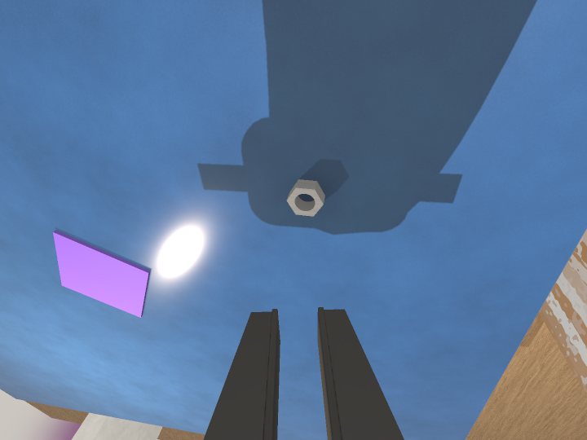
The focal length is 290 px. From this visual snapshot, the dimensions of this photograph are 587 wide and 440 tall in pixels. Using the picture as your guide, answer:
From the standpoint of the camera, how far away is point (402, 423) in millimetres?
355

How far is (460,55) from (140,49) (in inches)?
5.95

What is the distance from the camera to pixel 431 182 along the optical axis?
0.159 metres

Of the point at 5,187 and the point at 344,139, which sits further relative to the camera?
the point at 5,187

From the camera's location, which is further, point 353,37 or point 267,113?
point 267,113

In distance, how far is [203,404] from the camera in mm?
448

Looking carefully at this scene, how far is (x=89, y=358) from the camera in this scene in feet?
1.380

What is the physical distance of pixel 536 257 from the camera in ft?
0.576

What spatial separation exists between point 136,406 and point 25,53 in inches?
22.75

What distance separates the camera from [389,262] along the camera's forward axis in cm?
20.1

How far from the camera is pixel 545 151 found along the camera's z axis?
0.139 m

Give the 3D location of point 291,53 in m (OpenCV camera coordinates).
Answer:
(-0.001, -0.078, 0.134)

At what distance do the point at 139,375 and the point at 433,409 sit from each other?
1.303ft

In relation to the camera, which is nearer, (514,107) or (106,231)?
(514,107)

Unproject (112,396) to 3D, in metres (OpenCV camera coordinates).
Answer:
(-0.321, 0.314, 0.511)

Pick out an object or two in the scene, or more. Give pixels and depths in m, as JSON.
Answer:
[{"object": "nut", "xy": [302, 204], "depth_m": 0.179}, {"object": "tile", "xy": [101, 275], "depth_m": 0.273}]

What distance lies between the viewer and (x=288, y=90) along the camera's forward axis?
0.144 metres
